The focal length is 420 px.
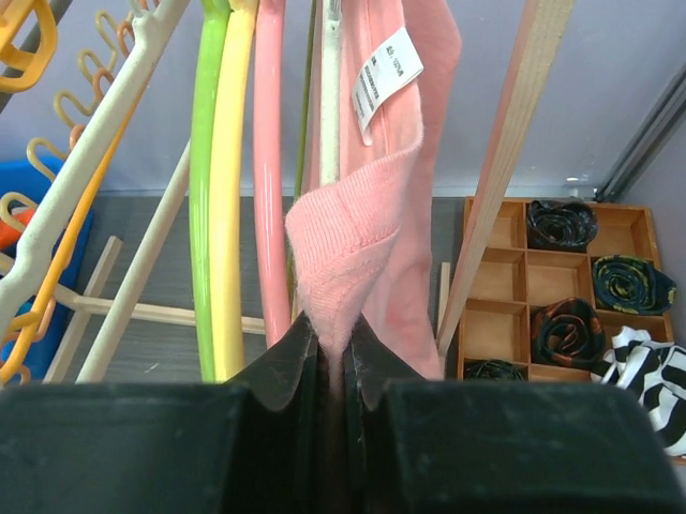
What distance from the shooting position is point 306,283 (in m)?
0.11

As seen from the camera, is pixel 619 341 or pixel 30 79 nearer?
pixel 30 79

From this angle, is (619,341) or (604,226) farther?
(604,226)

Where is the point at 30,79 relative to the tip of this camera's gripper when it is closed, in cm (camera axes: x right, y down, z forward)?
(-16.3, -11.6, 7.5)

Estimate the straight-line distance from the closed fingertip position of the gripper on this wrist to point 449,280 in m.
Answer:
0.53

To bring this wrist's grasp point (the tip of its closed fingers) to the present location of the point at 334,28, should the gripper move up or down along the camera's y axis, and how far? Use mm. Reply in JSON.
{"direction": "up", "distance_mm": 94}

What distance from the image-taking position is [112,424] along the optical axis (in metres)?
0.03

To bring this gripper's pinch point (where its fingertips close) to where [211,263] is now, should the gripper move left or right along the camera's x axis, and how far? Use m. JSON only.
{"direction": "left", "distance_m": 0.042}

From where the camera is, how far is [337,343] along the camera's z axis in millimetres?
105

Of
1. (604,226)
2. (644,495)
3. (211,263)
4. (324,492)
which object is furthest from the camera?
(604,226)

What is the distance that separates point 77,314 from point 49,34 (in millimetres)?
589

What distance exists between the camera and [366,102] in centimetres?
15.0

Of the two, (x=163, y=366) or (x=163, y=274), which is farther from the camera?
(x=163, y=274)

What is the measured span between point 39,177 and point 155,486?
0.91m

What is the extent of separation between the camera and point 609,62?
510 mm

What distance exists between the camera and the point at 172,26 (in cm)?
19.5

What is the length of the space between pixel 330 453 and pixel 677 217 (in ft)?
2.13

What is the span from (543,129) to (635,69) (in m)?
0.13

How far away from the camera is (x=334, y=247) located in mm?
107

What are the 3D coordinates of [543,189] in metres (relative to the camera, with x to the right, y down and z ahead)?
(0.354, -0.125, 0.717)

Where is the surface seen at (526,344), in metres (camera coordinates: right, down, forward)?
(0.251, 0.109, 0.554)

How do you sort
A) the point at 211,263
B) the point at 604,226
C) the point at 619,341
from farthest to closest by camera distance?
the point at 604,226
the point at 619,341
the point at 211,263

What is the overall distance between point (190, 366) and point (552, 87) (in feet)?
2.15

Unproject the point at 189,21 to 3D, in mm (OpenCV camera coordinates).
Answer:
(-182, -295, 512)

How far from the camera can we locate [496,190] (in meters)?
0.22

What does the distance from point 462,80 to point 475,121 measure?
76 millimetres

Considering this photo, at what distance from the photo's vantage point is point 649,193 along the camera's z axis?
2.014ft
